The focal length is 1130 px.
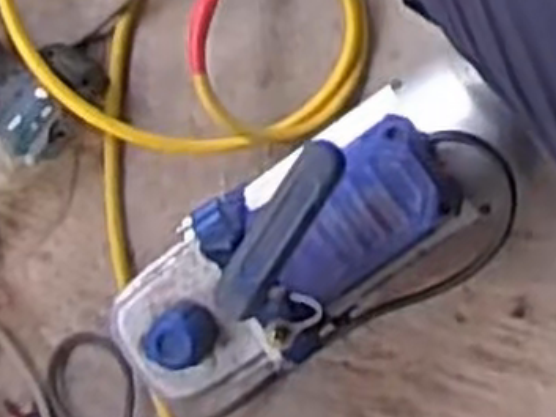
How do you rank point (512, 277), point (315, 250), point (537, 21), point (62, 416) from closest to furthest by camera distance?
point (537, 21) < point (315, 250) < point (512, 277) < point (62, 416)

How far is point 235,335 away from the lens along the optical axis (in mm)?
778

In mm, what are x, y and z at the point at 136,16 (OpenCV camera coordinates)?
(-114, -155, 917)

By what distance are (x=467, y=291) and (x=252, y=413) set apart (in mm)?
203

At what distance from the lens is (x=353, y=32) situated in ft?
2.84

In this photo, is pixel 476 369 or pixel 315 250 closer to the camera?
pixel 315 250

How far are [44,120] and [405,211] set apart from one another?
323mm

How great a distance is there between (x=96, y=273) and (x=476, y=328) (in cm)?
32.1

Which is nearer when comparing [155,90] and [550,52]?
[550,52]

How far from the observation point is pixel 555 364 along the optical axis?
889 millimetres

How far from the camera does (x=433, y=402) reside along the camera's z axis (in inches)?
35.97

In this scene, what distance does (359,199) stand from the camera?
72.0 centimetres

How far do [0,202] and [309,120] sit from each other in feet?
0.89

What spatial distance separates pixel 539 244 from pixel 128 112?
346mm

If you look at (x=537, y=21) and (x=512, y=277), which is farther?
(x=512, y=277)

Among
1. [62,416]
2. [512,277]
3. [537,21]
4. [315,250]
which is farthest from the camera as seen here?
[62,416]

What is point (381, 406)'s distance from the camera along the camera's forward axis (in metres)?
0.92

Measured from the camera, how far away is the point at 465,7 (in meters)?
0.58

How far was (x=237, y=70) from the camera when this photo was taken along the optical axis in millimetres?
900

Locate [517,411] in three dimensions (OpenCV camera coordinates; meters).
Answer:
(0.191, 0.162, 0.900)

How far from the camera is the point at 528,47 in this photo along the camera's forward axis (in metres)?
0.56

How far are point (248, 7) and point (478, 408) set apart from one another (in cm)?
36.8

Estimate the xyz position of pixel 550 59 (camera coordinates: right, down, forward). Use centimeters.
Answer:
(13.7, -7.5, 55.9)
